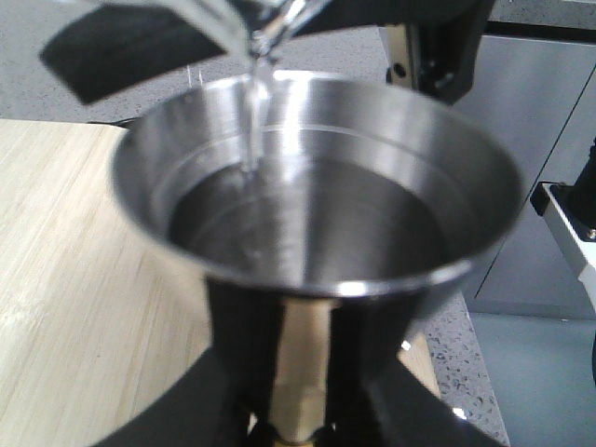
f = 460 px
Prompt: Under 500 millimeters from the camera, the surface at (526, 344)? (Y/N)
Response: N

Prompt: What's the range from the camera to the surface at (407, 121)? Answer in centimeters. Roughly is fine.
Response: 10 centimeters from the camera.

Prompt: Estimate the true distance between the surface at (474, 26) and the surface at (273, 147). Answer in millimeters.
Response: Around 56 millimeters, point to point.

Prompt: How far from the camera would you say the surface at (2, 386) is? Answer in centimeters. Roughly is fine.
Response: Depth: 17 centimeters.

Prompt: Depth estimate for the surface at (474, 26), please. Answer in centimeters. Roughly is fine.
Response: 11 centimeters, roughly.

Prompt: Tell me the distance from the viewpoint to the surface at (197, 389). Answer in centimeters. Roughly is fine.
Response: 7 centimeters from the camera.

